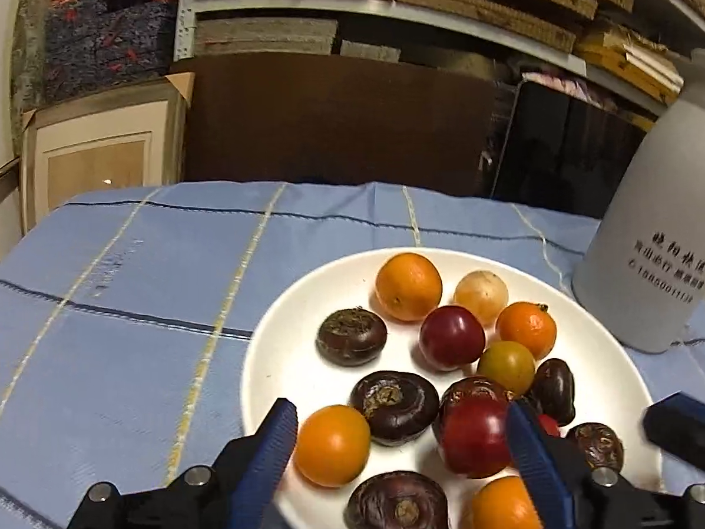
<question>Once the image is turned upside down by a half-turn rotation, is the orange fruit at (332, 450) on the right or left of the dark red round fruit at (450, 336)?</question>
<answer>right</answer>
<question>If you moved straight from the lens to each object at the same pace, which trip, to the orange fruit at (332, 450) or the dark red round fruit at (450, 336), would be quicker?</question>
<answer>the orange fruit</answer>
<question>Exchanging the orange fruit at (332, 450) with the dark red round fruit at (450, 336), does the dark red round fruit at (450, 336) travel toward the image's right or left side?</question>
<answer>left</answer>
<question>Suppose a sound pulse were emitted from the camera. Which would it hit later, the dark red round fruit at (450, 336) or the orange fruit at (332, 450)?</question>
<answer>the dark red round fruit</answer>
